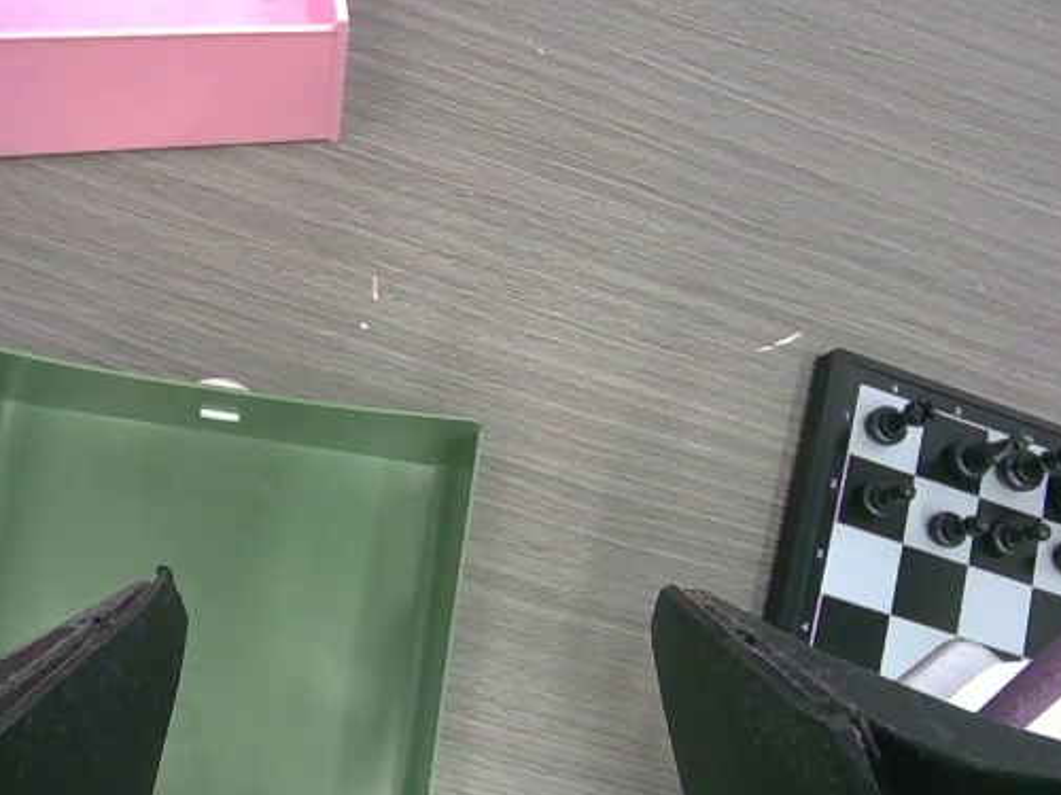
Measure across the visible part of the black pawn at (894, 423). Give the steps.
Physical size: about 2.7 cm
Edge pixels: (866, 429), (933, 417)
Size in pixels = sqrt((933 - 866)^2 + (429 - 417)^2) = 68 px
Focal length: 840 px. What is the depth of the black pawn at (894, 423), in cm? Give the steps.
Depth = focal length * physical size / size in pixels = 840 * 2.7 / 68 = 33.4 cm
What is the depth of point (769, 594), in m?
0.357
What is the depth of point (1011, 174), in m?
0.411
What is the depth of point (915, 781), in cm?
7.3
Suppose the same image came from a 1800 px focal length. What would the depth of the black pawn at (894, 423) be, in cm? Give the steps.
Depth = focal length * physical size / size in pixels = 1800 * 2.7 / 68 = 71.5 cm
